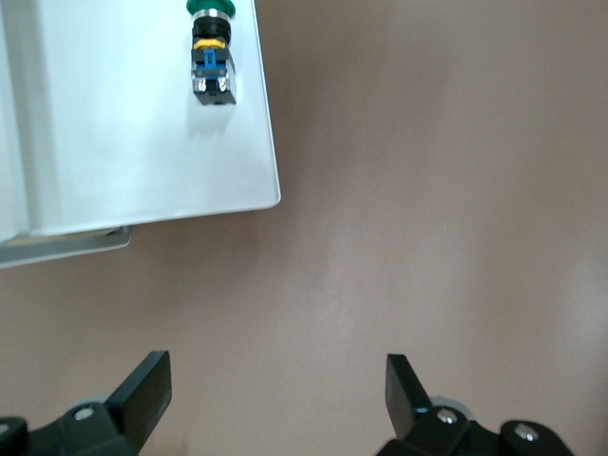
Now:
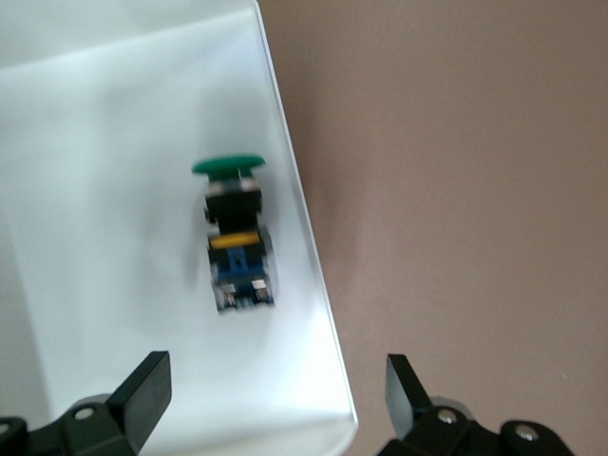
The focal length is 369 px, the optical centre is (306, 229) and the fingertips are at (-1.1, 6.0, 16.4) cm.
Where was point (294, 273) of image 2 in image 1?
[247, 88]
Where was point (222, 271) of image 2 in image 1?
[199, 65]
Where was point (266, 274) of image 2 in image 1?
[227, 71]
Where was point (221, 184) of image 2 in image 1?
[205, 13]
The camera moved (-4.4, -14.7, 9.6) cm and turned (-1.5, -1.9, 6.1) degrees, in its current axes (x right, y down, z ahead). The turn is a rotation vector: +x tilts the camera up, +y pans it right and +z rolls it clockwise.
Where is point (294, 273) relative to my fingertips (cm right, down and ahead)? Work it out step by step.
In image 1: (247, 88)
Lens distortion: small
With the camera's turn undone = (247, 88) rotated by (1.5, 1.9, -6.1) degrees = (244, 84)
Parallax in y = 84 - 273 = -189 px
Pixels from centre = 84 - 229 = -145 px
Depth = (focal length * move down - pixels from centre * move ahead) / parallax = (369 * (-14.7) - (-145) * 9.6) / (-189) = (-5424.3 - (-1392)) / (-189) = -4032.3 / (-189) = 21.3 cm
Right of the camera = (x - centre x) * depth / focal length = (294 - 306) * 21.3 / 369 = -0.7 cm
Down from the camera = (y - centre y) * depth / focal length = (273 - 229) * 21.3 / 369 = 2.5 cm
Offset = (right, down, depth) - fingertips = (-0.7, 2.5, 21.3) - (-1.1, 6.0, 16.4) = (0.4, -3.5, 4.9) cm
If I closed now, would that point be between the fingertips? no
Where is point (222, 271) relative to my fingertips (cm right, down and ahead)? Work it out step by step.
In image 1: (199, 65)
Lens distortion: small
With the camera's turn undone = (199, 65) rotated by (1.5, 1.9, -6.1) degrees = (194, 67)
Parallax in y = 67 - 271 = -204 px
Pixels from centre = 67 - 229 = -162 px
Depth = (focal length * move down - pixels from centre * move ahead) / parallax = (369 * (-14.7) - (-162) * 9.6) / (-204) = (-5424.3 - (-1555.2)) / (-204) = -3869.1 / (-204) = 19.0 cm
Right of the camera = (x - centre x) * depth / focal length = (222 - 306) * 19.0 / 369 = -4.3 cm
Down from the camera = (y - centre y) * depth / focal length = (271 - 229) * 19.0 / 369 = 2.2 cm
Offset = (right, down, depth) - fingertips = (-4.3, 2.2, 19.0) - (-1.1, 6.0, 16.4) = (-3.2, -3.8, 2.6) cm
If I closed now, would that point be between the fingertips? no
